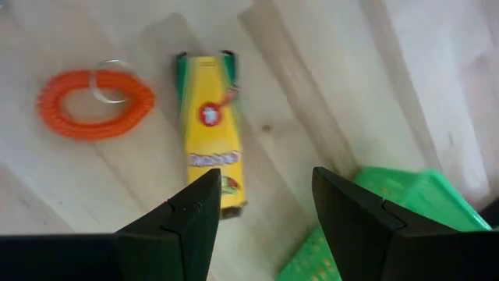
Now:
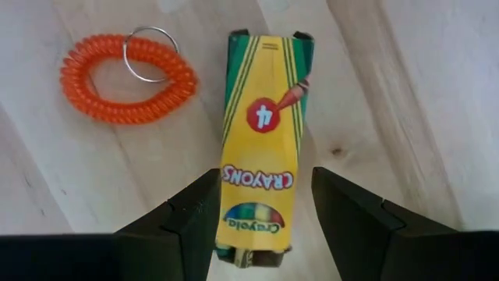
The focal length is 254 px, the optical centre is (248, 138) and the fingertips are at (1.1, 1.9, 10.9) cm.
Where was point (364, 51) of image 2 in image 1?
[274, 55]
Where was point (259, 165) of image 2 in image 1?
[214, 150]
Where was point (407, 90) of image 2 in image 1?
[308, 78]
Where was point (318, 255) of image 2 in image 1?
[267, 203]
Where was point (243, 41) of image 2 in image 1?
[186, 62]
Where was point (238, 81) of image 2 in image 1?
[187, 92]
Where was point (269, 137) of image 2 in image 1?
[217, 129]
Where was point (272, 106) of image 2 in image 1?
[215, 107]
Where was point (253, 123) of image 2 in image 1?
[203, 121]
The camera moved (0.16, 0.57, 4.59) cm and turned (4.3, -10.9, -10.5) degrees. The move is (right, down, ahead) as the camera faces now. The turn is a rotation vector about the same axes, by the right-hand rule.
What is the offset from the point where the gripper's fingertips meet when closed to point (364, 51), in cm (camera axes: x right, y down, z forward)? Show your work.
In image 1: (274, 55)
Lens distortion: small
With the camera's turn undone = (274, 55) rotated by (-4.3, 10.9, 10.5) degrees = (337, 83)
Disparity in y = 83 - 51 = 32 px
Pixels from centre = 83 - 138 = -55 px
Depth = (focal length * move down - pixels from centre * move ahead) / disparity = (254 * 0.57 - (-55) * 4.59) / 32 = (144.78 - (-252.45)) / 32 = 397.23 / 32 = 12.4 cm
Right of the camera = (x - centre x) * depth / focal length = (364 - 248) * 12.4 / 254 = 5.7 cm
Down from the camera = (y - centre y) * depth / focal length = (51 - 138) * 12.4 / 254 = -4.2 cm
Offset = (right, down, depth) - fingertips = (5.7, -4.2, 12.4) - (1.1, 1.9, 10.9) = (4.6, -6.1, 1.5) cm
Would closing now pinch that exact spot? no
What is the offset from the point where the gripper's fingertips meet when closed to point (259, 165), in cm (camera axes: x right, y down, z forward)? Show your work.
In image 1: (214, 150)
Lens distortion: small
With the camera's turn undone = (214, 150) rotated by (-4.3, 10.9, 10.5) degrees = (259, 167)
Disparity in y = 167 - 165 = 2 px, too small to triangulate
Estimated depth ~ 11.1 cm
Right of the camera = (x - centre x) * depth / focal length = (259 - 248) * 11.1 / 254 = 0.5 cm
Down from the camera = (y - centre y) * depth / focal length = (165 - 138) * 11.1 / 254 = 1.2 cm
Offset = (right, down, depth) - fingertips = (0.5, 1.2, 11.1) - (1.1, 1.9, 10.9) = (-0.6, -0.7, 0.2) cm
Would closing now pinch that exact spot? yes
